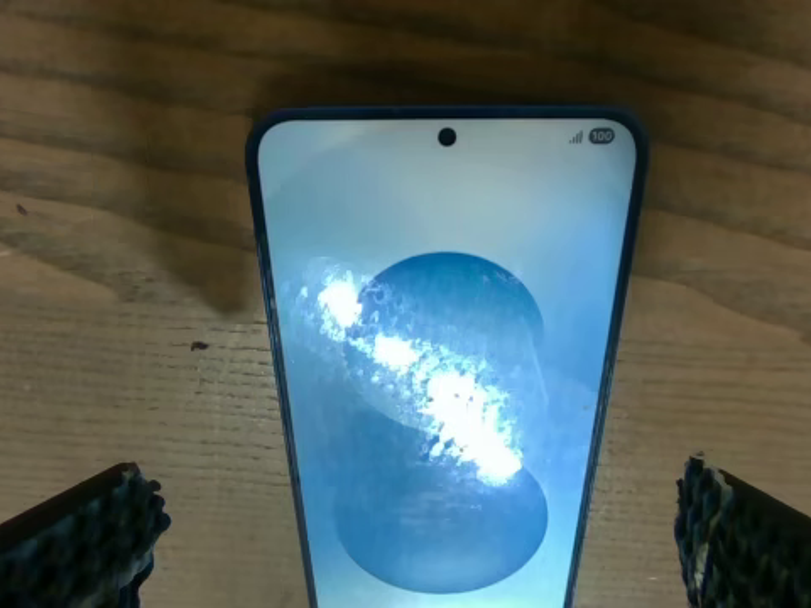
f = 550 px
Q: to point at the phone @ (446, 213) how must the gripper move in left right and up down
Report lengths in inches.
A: right 0.2 and up 1.6
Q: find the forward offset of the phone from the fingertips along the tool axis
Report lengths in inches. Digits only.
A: 1.3
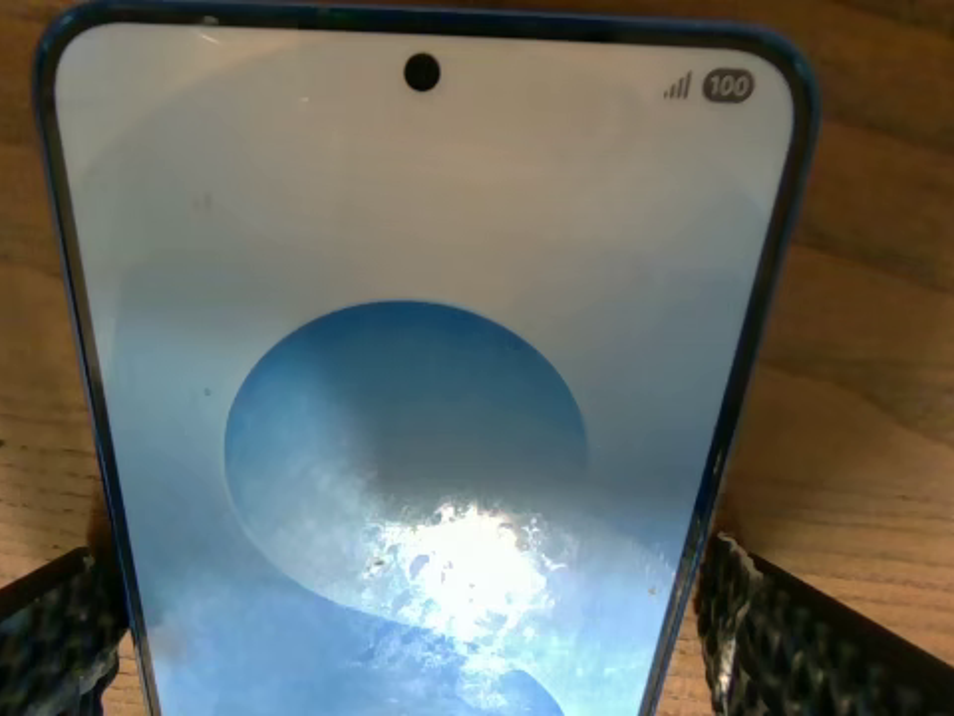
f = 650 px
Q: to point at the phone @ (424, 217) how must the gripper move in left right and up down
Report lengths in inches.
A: right 0.1 and up 2.2
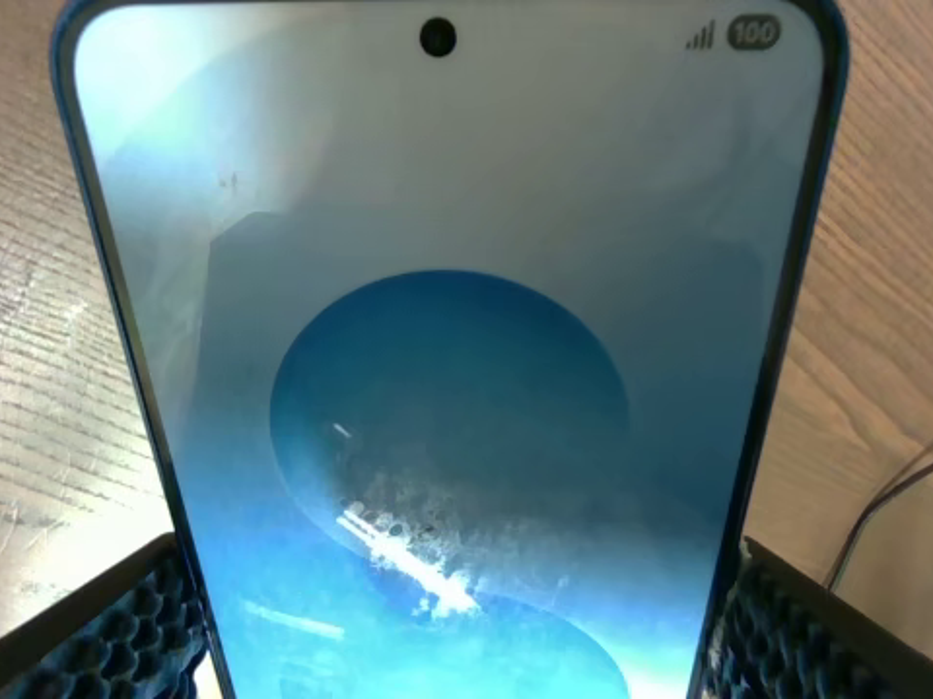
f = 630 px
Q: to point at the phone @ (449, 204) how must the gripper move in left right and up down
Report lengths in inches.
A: left 0.0 and up 2.2
